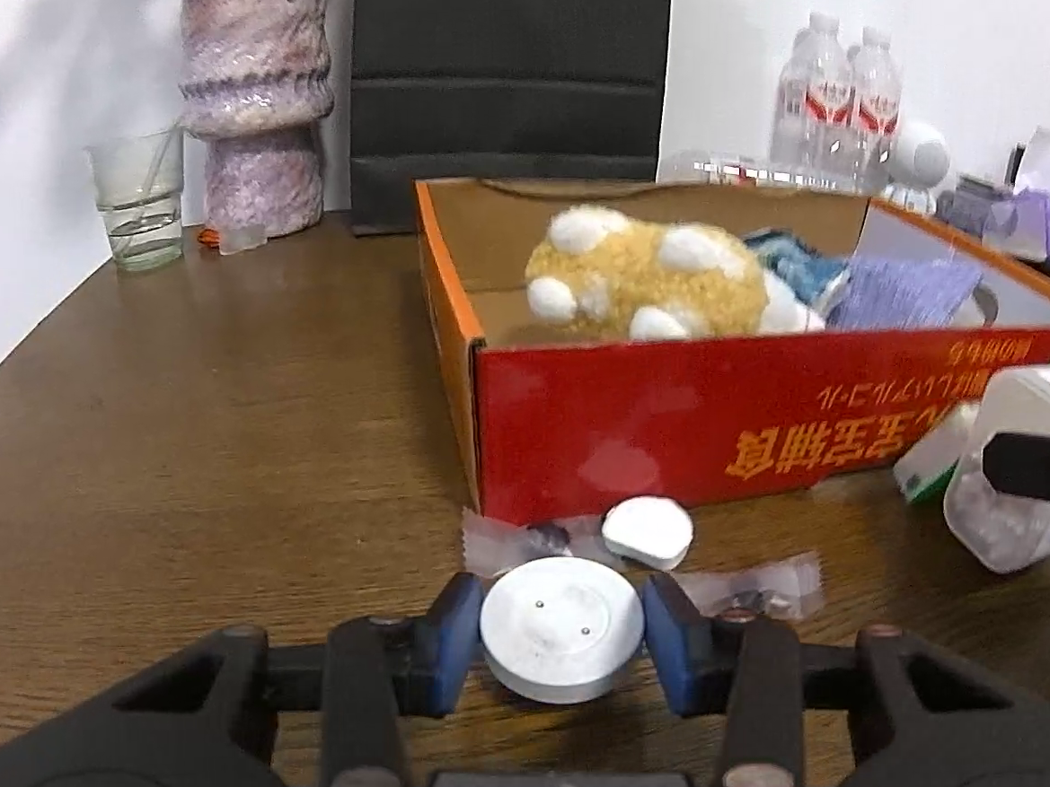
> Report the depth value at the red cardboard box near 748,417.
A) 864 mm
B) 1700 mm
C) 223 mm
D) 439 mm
C
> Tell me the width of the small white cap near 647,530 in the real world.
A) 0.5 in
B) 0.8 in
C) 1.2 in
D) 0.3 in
C
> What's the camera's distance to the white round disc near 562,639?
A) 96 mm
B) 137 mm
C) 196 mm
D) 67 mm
B
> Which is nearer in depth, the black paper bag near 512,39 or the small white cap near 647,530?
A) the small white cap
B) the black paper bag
A
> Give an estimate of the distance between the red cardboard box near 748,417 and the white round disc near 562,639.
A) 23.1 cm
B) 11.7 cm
B
